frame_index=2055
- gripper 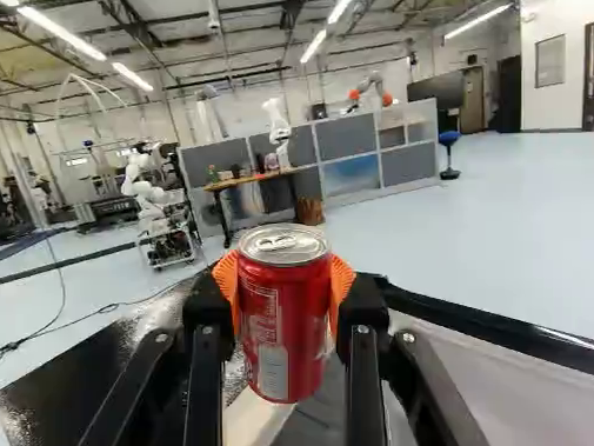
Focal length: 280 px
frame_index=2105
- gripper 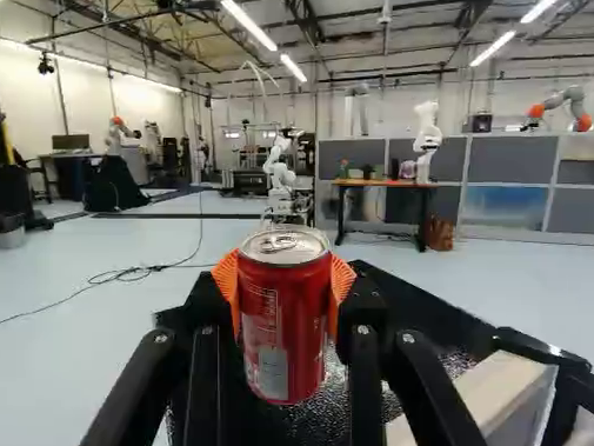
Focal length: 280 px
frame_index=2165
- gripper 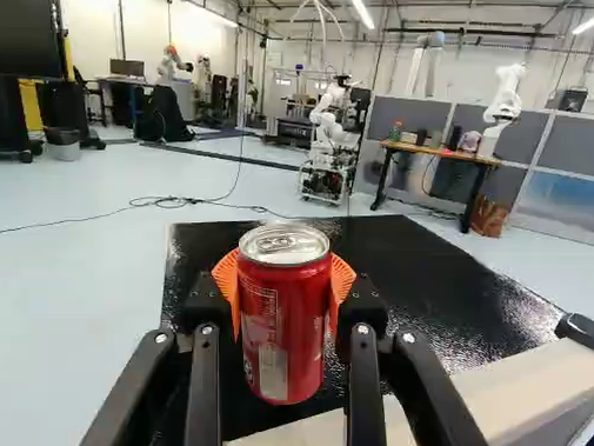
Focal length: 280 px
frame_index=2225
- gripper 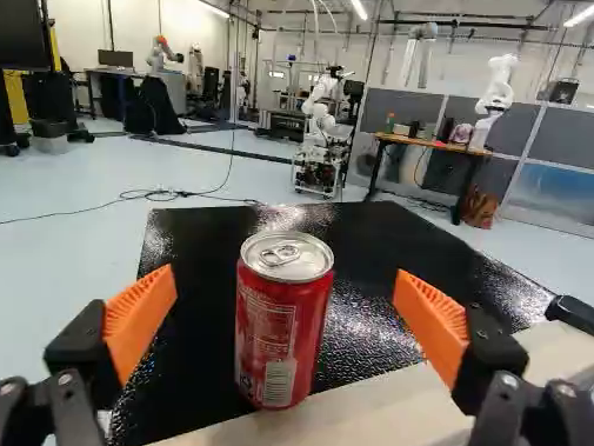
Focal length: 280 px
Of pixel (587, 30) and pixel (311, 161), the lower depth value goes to pixel (311, 161).
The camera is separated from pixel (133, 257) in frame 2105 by 2.8m.
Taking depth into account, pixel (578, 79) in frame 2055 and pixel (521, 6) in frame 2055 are 2.1m apart.
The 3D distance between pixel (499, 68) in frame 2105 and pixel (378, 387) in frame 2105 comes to 8.9m.
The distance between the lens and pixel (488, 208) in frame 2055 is 3.0m.
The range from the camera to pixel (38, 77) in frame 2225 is 3.0m.
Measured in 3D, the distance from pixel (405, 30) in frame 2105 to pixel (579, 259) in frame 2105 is 6.6m.
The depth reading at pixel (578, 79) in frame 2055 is 5.6m.
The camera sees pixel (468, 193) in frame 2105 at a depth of 3.4m.
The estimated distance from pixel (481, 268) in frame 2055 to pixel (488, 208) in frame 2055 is 1.3m.
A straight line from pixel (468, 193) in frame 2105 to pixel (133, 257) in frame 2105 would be 3.8m long.
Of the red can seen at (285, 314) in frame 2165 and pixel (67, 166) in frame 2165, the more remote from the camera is pixel (67, 166) in frame 2165.
